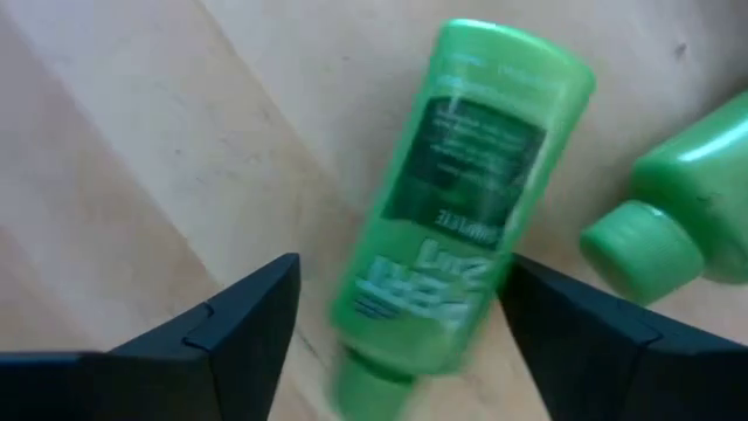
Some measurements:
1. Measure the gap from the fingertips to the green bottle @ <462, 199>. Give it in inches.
around 1.5 inches
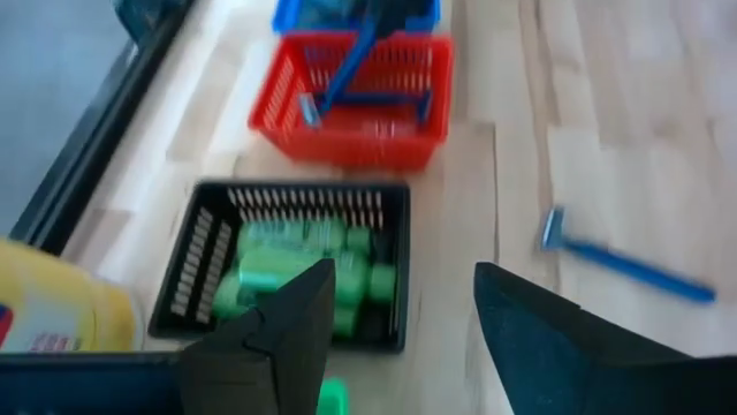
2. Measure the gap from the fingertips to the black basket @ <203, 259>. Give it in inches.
around 8.2 inches
